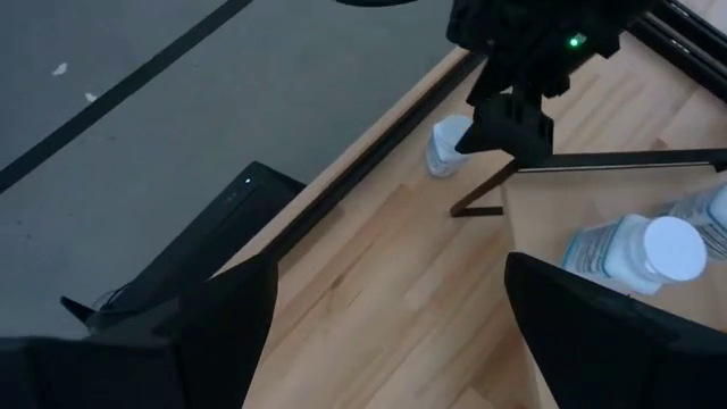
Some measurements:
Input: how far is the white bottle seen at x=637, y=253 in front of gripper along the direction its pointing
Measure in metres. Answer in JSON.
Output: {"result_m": 0.102}
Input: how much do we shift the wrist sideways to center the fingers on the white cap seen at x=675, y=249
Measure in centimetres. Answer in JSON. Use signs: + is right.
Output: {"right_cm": 17.5}
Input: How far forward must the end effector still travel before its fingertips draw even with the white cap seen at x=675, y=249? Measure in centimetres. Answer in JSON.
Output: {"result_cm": 10.1}
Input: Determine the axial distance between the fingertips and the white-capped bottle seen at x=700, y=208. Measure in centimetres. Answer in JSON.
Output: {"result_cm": 15.5}
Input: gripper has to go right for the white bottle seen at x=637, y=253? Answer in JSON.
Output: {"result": true}
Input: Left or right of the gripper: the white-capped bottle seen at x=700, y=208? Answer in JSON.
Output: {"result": "right"}
